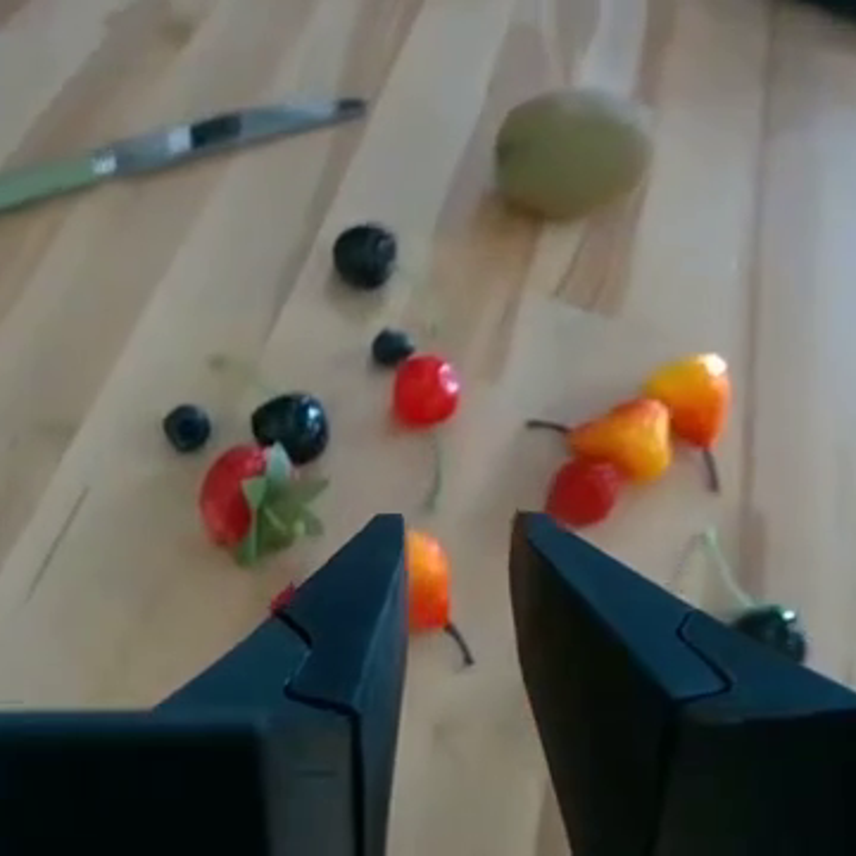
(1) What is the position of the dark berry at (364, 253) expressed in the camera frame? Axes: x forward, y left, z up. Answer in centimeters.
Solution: (29.0, 1.3, 6.3)
